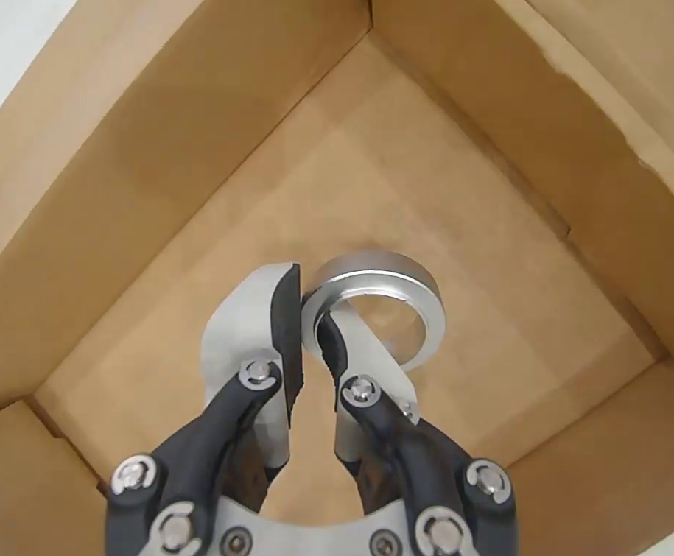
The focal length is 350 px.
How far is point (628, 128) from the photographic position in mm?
100

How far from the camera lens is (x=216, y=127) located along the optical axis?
15.5 cm

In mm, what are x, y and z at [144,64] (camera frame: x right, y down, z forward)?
(-68, -75, 120)

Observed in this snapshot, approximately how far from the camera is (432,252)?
0.171 metres

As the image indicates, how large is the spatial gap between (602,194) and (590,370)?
3.41 inches

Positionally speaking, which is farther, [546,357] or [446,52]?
[546,357]

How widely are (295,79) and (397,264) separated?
10.4cm

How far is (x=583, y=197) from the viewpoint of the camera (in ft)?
0.437

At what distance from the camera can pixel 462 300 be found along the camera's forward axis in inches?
6.72

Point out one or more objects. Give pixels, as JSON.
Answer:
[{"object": "metal ring", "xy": [375, 272]}]

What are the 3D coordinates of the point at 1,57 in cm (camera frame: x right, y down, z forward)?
(-32.5, -21.7, 30.8)

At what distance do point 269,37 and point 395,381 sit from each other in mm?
139

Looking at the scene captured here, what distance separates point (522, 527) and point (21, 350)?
10.33 inches

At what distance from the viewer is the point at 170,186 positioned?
16.2 cm

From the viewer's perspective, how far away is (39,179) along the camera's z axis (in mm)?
134

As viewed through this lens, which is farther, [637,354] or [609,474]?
[637,354]

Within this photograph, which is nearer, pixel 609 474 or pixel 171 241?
pixel 609 474

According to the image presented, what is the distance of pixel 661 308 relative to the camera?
0.136 metres
